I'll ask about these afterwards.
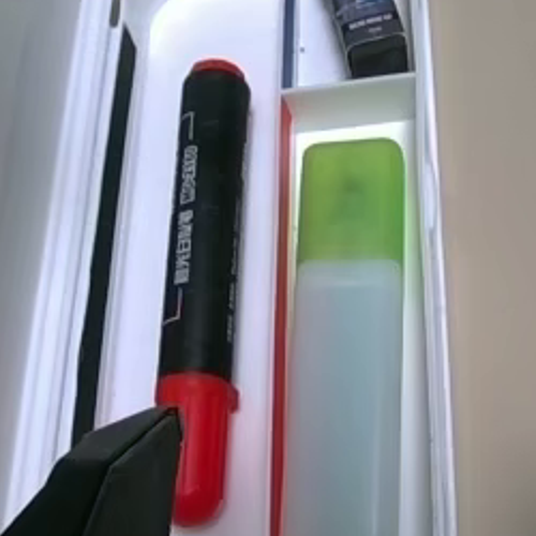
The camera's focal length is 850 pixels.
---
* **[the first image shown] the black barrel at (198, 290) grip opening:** 1.7 cm
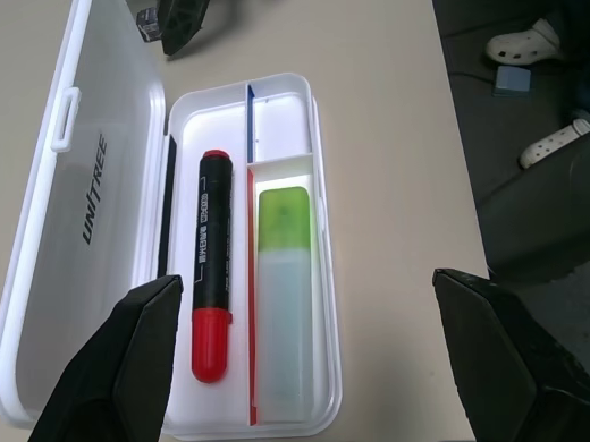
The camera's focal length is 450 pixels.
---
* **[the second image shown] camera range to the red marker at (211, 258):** 22.4 cm
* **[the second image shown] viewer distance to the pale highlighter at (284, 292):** 21.8 cm
